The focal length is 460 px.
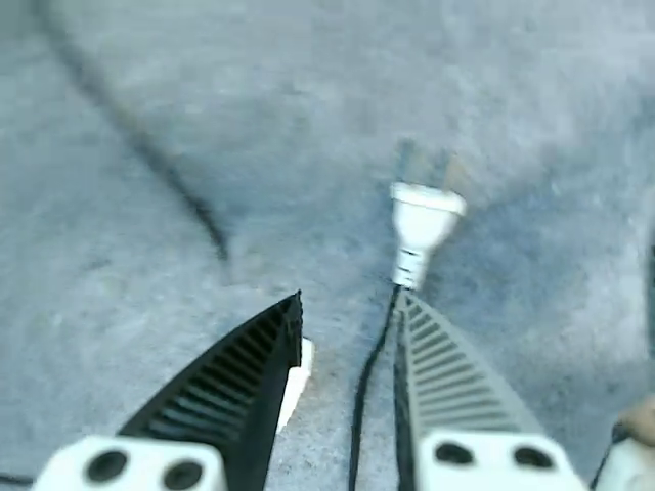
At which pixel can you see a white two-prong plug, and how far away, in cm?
(425,217), 17.8 cm

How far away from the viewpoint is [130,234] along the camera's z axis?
18.7 cm

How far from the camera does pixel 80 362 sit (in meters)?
0.211

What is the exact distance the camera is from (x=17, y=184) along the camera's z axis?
182 millimetres

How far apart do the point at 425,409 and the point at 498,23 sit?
0.427 ft

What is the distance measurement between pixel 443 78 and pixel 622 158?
73 millimetres

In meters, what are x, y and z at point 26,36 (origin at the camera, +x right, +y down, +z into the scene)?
(-0.100, -0.070, 0.161)

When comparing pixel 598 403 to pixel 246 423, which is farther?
pixel 598 403

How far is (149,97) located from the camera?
0.549ft

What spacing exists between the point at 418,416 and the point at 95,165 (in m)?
0.151

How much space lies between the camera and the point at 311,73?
0.162 metres

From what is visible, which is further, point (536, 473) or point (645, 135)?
point (645, 135)

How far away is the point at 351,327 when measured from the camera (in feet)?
0.656

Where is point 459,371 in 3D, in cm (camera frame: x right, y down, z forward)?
(2.9, 2.7, 9.4)

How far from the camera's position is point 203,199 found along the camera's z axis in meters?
0.181

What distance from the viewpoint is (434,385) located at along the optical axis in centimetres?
9.1

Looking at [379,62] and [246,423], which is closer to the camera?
[246,423]

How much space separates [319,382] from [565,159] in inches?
5.34
